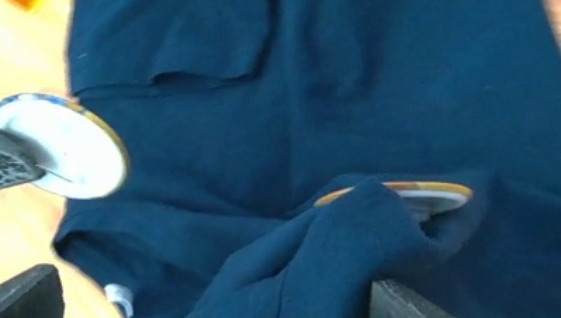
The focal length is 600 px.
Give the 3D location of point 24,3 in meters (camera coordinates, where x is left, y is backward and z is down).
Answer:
(0.224, -0.521, -0.135)

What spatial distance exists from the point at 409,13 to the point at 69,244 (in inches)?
9.64

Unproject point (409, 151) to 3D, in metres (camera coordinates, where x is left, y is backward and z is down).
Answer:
(-0.057, -0.277, -0.003)

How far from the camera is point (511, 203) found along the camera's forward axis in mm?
242

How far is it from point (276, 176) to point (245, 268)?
4.46 inches

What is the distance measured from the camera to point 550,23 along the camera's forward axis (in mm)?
268

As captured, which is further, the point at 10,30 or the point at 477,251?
the point at 10,30

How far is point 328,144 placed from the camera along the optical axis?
293mm

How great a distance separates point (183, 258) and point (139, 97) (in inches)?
5.10

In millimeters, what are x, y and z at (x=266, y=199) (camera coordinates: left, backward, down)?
(8, -303, 21)

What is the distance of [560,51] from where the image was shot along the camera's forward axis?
26.1cm

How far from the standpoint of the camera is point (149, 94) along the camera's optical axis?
37.8cm

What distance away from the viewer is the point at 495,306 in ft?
0.745

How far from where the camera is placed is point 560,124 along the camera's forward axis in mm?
250

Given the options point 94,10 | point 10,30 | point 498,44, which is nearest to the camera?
point 498,44

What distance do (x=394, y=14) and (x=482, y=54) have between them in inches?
2.02

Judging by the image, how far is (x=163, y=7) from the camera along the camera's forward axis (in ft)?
1.266

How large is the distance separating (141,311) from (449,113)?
0.178 meters

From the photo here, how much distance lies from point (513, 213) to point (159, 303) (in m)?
0.174

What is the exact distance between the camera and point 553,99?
0.838 ft

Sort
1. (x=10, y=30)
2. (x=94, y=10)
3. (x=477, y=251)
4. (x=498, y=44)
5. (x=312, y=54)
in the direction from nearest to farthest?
1. (x=477, y=251)
2. (x=498, y=44)
3. (x=312, y=54)
4. (x=94, y=10)
5. (x=10, y=30)

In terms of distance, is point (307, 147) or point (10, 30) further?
point (10, 30)
